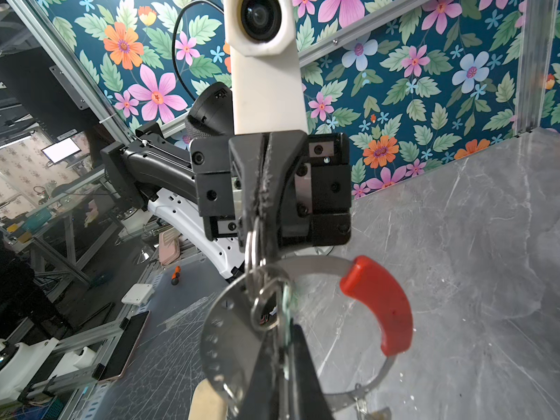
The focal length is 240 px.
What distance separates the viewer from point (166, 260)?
0.859 metres

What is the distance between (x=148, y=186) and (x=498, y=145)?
0.825 metres

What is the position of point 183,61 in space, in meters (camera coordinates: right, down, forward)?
(-0.233, -0.338, 0.566)

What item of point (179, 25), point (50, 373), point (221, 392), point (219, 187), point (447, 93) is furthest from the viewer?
point (50, 373)

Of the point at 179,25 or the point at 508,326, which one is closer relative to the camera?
the point at 508,326

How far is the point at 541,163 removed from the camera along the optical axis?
51.1 centimetres

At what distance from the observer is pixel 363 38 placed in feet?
1.790

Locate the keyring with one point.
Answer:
(377,305)

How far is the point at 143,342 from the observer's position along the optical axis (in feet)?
2.071

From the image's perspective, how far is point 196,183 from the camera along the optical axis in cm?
15.2

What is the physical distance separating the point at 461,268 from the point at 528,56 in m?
0.535

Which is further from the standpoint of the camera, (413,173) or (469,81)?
(413,173)

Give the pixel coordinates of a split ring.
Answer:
(252, 247)

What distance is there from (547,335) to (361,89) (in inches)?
22.00

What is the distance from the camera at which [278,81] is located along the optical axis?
138 mm

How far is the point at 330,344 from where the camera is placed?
1.406ft

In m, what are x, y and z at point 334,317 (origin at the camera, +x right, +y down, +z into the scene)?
(0.107, 0.194, 0.461)

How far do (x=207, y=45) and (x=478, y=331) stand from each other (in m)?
0.735

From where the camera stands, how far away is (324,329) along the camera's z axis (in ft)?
1.489
